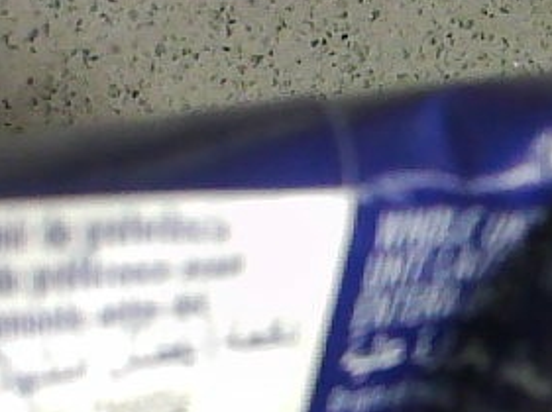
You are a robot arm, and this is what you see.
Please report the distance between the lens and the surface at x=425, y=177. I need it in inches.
2.6 in
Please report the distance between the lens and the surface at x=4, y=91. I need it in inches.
10.0 in
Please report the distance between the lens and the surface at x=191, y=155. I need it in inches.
2.4 in
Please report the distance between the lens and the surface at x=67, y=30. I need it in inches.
10.3 in
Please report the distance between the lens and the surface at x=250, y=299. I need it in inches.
2.5 in
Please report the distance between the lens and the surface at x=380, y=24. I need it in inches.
11.2 in
